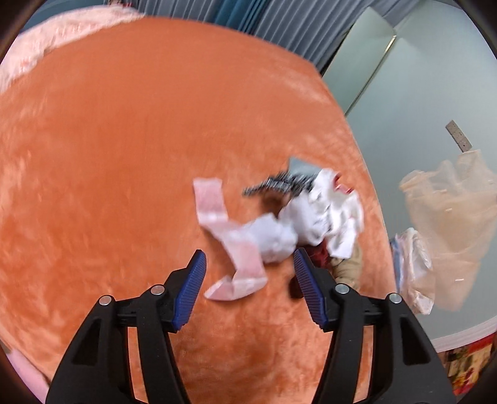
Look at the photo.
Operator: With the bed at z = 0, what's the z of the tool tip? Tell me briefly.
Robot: The fingertips are 0.091 m off the bed.
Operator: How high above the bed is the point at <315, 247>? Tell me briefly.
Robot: Measured up from the bed, the point at <315, 247> is at 0.039 m.
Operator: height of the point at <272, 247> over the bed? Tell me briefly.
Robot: Measured up from the bed, the point at <272, 247> is at 0.042 m.
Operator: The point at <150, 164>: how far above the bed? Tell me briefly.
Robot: Measured up from the bed, the point at <150, 164> is at 0.000 m.
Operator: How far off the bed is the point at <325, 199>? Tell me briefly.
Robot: Relative to the bed, the height of the point at <325, 199> is 0.041 m.
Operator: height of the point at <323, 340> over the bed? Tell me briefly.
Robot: Relative to the bed, the height of the point at <323, 340> is 0.000 m.
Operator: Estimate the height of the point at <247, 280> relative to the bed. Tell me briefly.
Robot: The point at <247, 280> is 0.035 m above the bed.
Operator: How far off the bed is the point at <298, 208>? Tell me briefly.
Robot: The point at <298, 208> is 0.053 m above the bed.
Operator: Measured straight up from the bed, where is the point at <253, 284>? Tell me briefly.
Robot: Measured up from the bed, the point at <253, 284> is at 0.033 m.
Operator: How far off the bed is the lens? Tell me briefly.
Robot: The camera is 0.213 m above the bed.
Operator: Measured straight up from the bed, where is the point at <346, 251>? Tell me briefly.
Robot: Relative to the bed, the height of the point at <346, 251> is 0.029 m.
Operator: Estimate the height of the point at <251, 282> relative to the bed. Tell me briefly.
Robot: The point at <251, 282> is 0.034 m above the bed.
